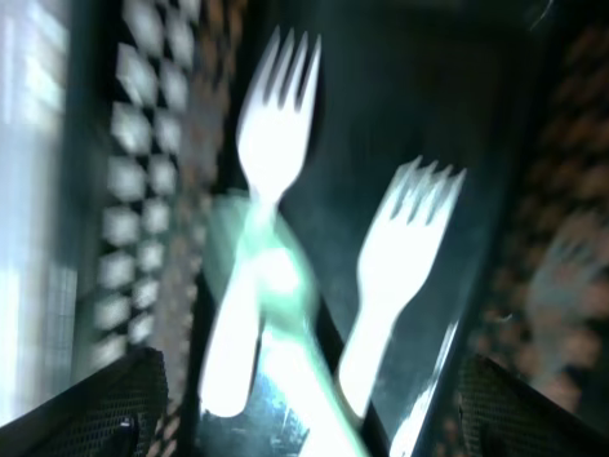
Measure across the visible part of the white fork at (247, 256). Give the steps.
Physical size ≈ 16.3 cm
Opposite edges: (216, 415), (292, 35)
Apparent size = √((292 − 216)² + (415 − 35)²) = 388 px
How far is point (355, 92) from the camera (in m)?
0.153
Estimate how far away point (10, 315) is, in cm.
20.6
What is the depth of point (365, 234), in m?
0.154
